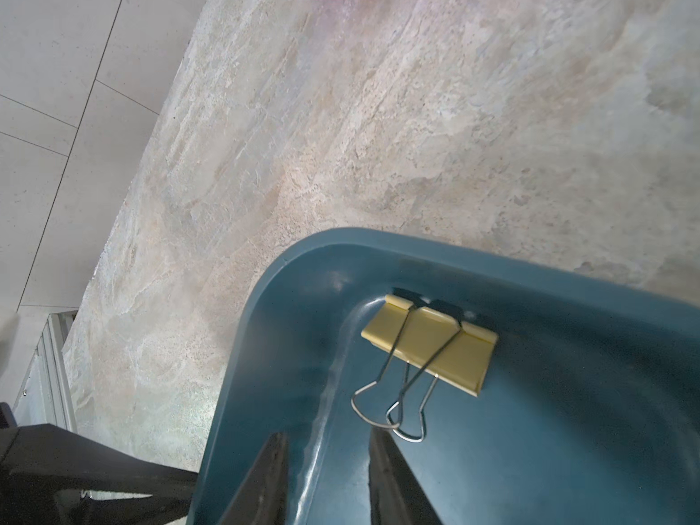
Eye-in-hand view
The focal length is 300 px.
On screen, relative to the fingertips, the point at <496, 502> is lower.
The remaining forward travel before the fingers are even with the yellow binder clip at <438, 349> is 4 cm.
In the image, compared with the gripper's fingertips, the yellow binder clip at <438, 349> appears higher.
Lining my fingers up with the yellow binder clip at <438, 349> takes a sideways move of 4 cm to the right.
